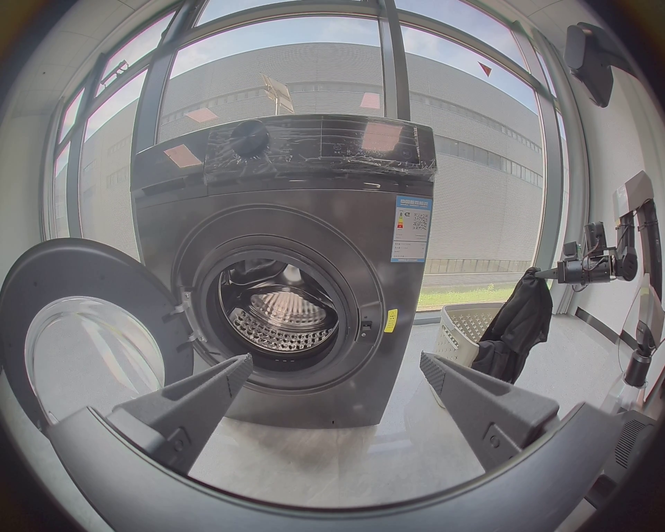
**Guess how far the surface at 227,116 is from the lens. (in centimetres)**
~72.7 cm

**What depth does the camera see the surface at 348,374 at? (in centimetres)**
~38.8 cm

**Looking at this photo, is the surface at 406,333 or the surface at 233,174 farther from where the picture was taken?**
The surface at 406,333

